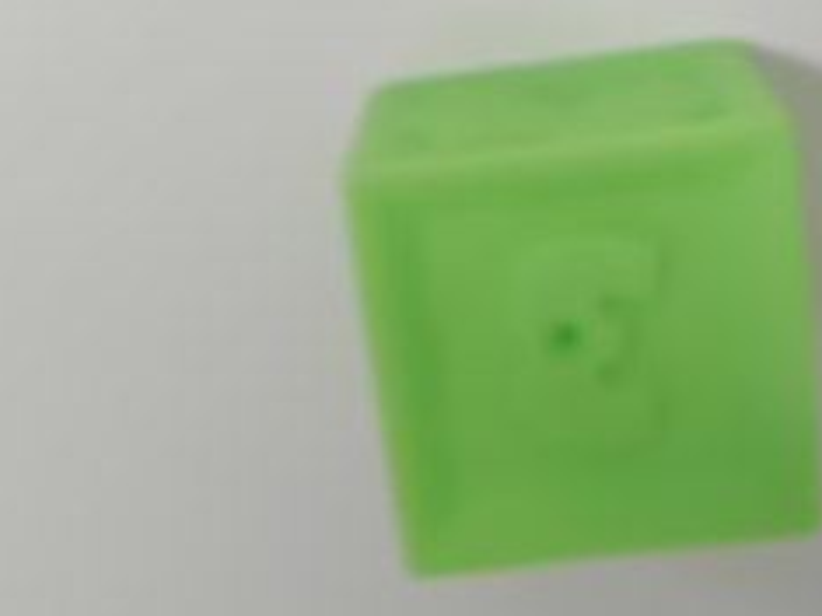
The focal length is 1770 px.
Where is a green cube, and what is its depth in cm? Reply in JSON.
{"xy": [582, 225], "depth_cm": 20.9}
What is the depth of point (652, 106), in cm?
22.1
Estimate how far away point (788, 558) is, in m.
0.275
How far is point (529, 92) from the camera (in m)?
0.237
